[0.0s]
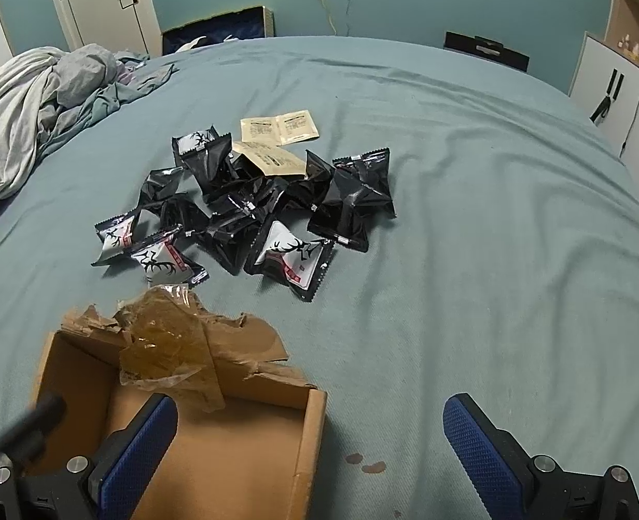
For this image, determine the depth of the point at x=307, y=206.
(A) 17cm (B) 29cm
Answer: (B) 29cm
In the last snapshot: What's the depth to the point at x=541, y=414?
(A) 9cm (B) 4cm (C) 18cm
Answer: (C) 18cm
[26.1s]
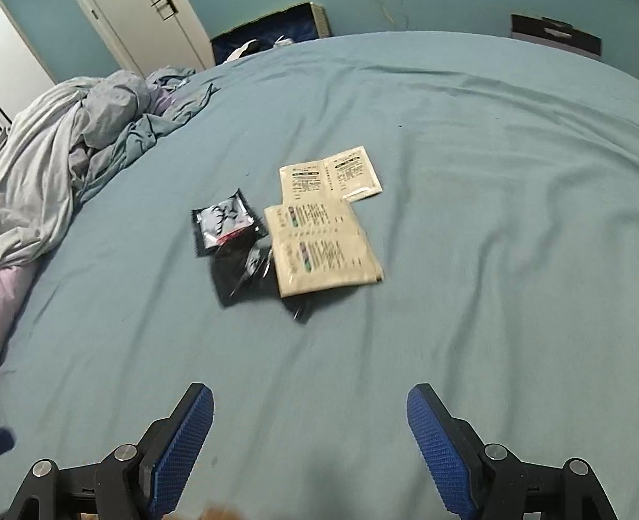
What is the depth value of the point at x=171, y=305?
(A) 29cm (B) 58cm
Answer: (A) 29cm
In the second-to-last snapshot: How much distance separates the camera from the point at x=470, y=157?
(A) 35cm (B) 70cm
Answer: (A) 35cm
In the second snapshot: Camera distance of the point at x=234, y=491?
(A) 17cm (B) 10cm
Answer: (A) 17cm
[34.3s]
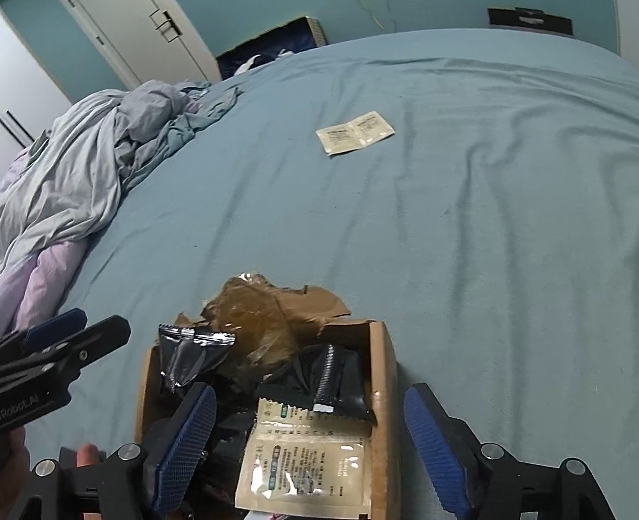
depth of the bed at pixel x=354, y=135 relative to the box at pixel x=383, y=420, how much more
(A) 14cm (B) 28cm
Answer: (B) 28cm
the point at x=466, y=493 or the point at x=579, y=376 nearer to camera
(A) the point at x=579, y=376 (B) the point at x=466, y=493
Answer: (B) the point at x=466, y=493
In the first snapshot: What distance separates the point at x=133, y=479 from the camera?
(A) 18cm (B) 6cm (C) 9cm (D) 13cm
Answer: (B) 6cm
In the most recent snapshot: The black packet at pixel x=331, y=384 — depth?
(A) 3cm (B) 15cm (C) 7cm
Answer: (B) 15cm
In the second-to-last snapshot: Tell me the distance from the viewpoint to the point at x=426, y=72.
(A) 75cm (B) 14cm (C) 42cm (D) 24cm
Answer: (C) 42cm
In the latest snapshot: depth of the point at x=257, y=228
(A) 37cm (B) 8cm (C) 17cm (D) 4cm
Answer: (A) 37cm
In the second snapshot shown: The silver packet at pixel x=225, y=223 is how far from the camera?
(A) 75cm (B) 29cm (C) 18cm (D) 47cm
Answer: (B) 29cm
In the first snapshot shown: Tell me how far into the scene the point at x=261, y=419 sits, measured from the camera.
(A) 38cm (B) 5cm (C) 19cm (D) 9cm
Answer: (C) 19cm
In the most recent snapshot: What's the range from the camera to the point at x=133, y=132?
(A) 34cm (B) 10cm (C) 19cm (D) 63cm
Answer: (D) 63cm
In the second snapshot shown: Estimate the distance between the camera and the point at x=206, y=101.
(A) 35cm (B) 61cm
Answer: (B) 61cm
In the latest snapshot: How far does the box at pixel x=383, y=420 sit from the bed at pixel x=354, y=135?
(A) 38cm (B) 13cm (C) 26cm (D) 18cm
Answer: (A) 38cm
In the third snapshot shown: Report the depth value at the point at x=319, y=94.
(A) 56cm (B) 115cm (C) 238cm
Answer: (A) 56cm
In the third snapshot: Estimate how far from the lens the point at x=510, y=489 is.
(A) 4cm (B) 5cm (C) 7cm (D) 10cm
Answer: (B) 5cm
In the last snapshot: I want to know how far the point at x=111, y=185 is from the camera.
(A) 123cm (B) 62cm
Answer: (B) 62cm
